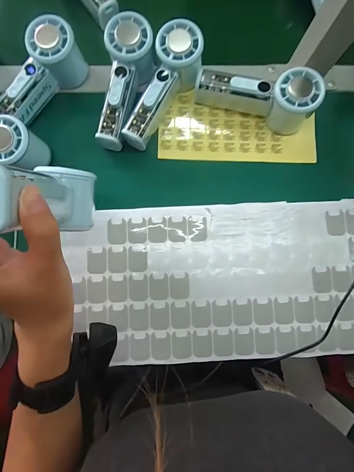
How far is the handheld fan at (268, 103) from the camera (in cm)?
33.4
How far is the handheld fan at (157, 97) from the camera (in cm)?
33.3
